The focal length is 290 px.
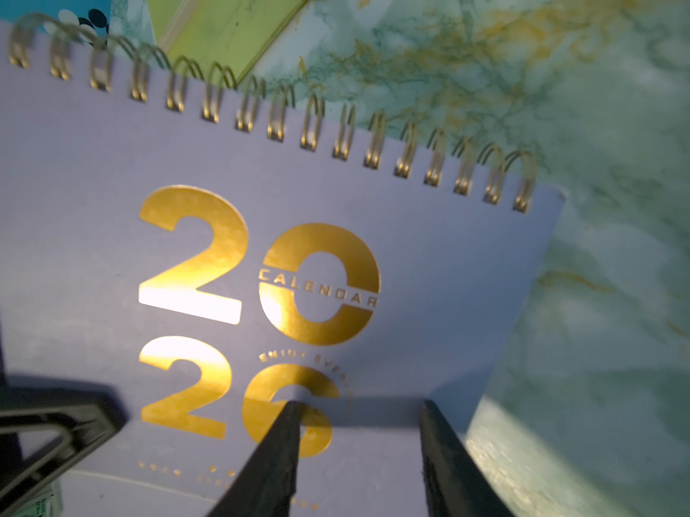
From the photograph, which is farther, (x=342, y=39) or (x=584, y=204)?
(x=342, y=39)

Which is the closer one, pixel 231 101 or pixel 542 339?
pixel 231 101

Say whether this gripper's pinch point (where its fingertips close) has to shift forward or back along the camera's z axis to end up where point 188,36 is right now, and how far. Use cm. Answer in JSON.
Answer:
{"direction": "forward", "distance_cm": 12.3}

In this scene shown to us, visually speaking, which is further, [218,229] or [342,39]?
[342,39]

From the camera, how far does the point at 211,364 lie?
91 mm

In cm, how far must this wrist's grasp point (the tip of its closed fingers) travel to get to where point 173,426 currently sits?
6.1

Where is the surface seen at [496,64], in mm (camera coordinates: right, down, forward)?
(54, -64, 100)

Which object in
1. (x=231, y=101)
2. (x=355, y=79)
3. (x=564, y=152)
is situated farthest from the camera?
(x=355, y=79)

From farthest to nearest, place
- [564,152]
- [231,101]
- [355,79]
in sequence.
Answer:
[355,79]
[564,152]
[231,101]

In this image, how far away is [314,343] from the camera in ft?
0.28

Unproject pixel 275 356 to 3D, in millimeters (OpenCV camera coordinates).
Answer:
(-21, 28, 89)

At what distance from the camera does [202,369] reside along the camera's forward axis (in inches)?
3.61

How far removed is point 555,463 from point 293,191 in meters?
0.11

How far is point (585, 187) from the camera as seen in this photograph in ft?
0.28

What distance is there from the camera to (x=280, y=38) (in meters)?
0.16

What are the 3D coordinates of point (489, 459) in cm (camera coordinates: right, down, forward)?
(5.2, 6.8, 10.4)

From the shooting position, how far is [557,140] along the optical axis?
0.296ft

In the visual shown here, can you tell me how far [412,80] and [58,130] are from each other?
0.12 m

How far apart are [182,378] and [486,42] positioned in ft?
0.49

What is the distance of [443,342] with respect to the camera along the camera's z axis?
0.09 meters

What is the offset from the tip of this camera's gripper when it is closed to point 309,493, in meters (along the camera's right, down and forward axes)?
(-0.015, 0.030, 0.009)

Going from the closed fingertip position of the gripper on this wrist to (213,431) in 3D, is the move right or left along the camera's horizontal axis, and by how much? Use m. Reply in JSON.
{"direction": "left", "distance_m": 0.047}

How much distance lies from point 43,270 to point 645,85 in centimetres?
17.5

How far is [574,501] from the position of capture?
0.296 ft

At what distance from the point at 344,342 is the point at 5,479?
0.389 ft

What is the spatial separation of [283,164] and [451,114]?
73 mm

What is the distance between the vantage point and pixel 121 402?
0.317 ft
